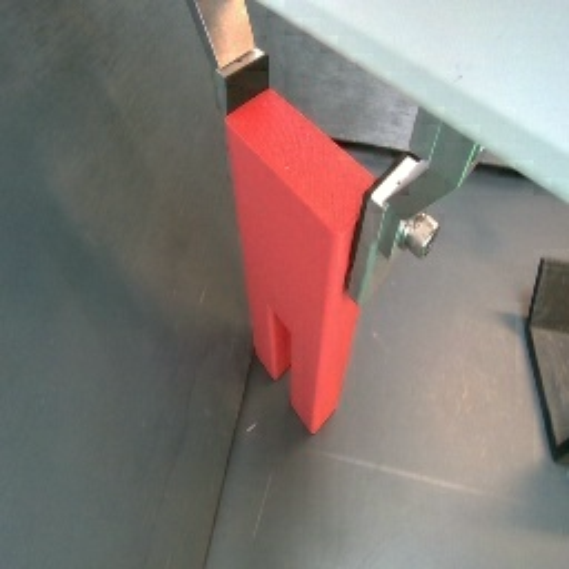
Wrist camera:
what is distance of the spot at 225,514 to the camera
roughly 21.0 centimetres
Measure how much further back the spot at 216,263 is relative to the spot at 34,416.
roughly 9.7 centimetres
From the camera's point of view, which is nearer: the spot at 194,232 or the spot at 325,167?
the spot at 325,167
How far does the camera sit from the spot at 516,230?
roughly 32.5 centimetres
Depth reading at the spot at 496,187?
roughly 35.2 centimetres
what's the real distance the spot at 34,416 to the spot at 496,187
roughly 40.4 centimetres
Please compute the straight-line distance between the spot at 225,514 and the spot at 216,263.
roughly 12.1 centimetres
